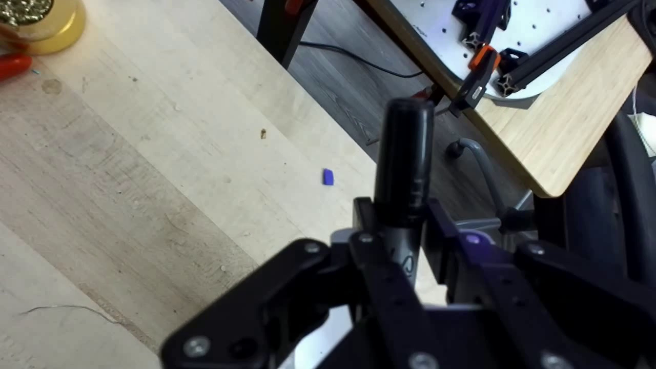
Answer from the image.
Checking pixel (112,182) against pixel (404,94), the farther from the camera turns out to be pixel (404,94).
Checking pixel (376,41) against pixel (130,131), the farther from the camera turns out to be pixel (376,41).
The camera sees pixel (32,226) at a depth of 26 cm.
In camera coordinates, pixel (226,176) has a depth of 30 cm.
